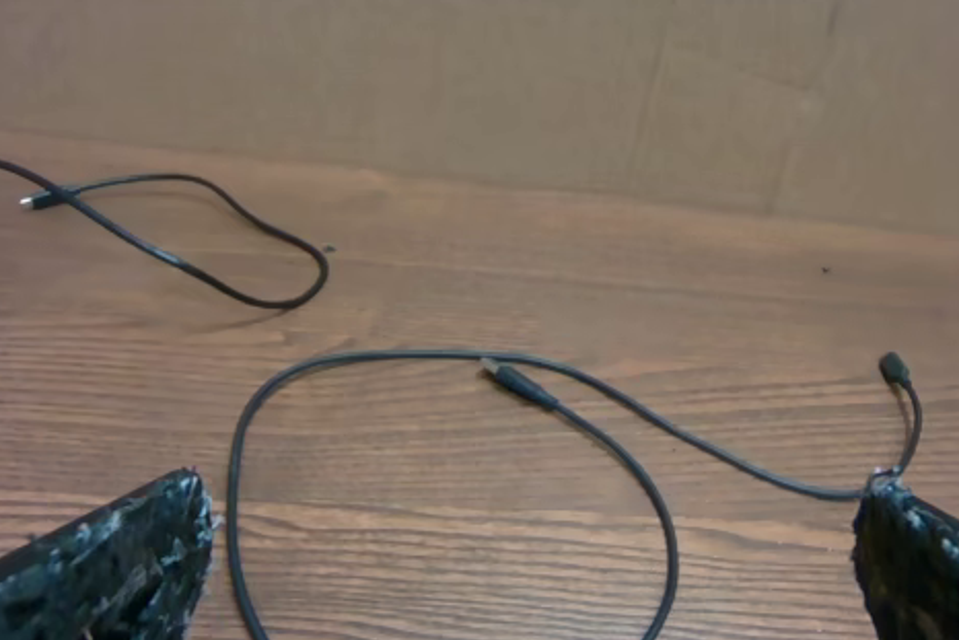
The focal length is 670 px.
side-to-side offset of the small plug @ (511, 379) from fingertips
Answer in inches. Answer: Left by 0.7 in.
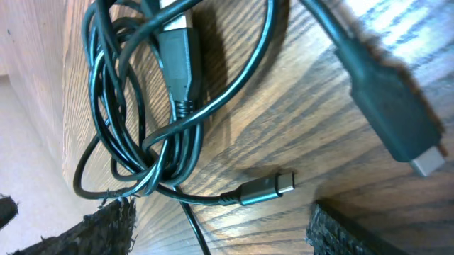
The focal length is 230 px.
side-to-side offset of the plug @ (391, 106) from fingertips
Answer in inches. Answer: Right by 1.8 in.
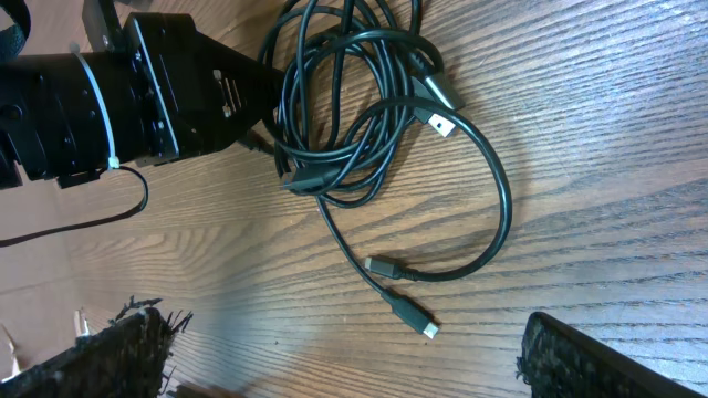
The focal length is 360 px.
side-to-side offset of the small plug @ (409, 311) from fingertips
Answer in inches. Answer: Right by 1.4 in.
